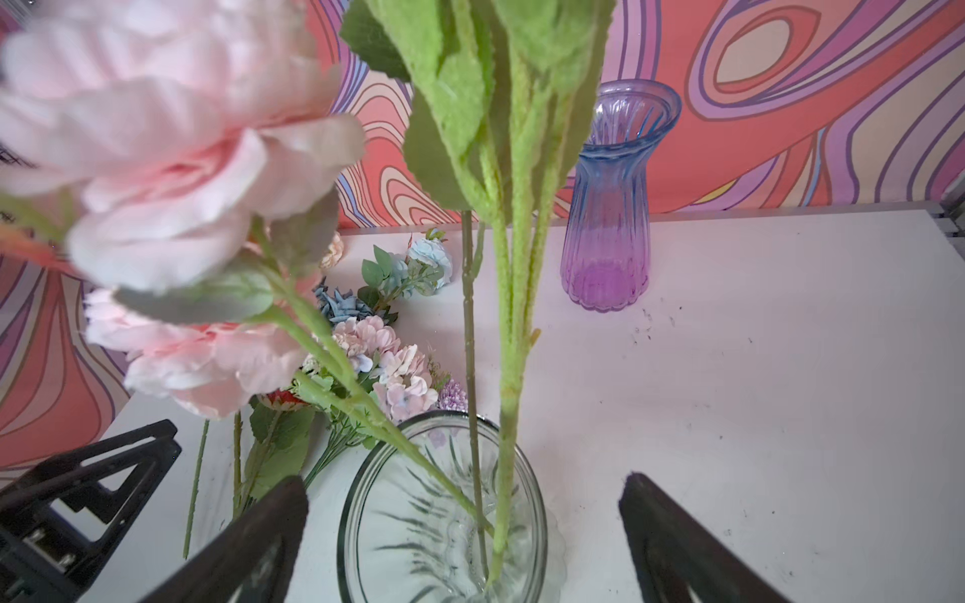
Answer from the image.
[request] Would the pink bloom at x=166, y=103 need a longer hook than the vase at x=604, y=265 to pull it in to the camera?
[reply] no
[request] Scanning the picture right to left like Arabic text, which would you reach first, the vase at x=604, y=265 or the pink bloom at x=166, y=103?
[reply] the vase
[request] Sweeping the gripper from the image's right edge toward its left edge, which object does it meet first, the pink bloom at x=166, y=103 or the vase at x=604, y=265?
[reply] the vase
